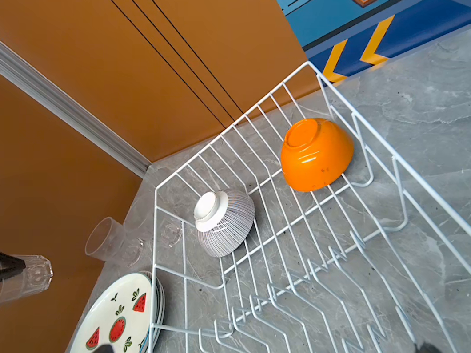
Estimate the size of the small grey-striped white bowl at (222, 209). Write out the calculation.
Actual size: about 9.1 cm
Opposite edges: (196, 227), (254, 218)
Size in pixels = sqrt((254 - 196)^2 + (227 - 218)^2) = 59 px
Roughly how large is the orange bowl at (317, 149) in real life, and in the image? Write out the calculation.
Actual size: about 10.3 cm
Opposite edges: (280, 155), (352, 155)
Size in pixels = 352 - 280 = 72 px
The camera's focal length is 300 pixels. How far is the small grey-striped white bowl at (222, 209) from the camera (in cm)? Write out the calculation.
Depth = focal length * actual size / size in pixels = 300 * 9.1 / 59 = 46.3 cm
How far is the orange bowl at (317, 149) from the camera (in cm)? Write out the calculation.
Depth = focal length * actual size / size in pixels = 300 * 10.3 / 72 = 42.9 cm
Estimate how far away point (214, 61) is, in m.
0.638
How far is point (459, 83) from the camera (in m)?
0.422
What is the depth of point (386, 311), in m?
0.322
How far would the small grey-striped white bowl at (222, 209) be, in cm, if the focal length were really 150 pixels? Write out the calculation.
Depth = focal length * actual size / size in pixels = 150 * 9.1 / 59 = 23.1 cm
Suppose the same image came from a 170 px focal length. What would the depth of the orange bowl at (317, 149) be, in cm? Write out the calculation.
Depth = focal length * actual size / size in pixels = 170 * 10.3 / 72 = 24.3 cm
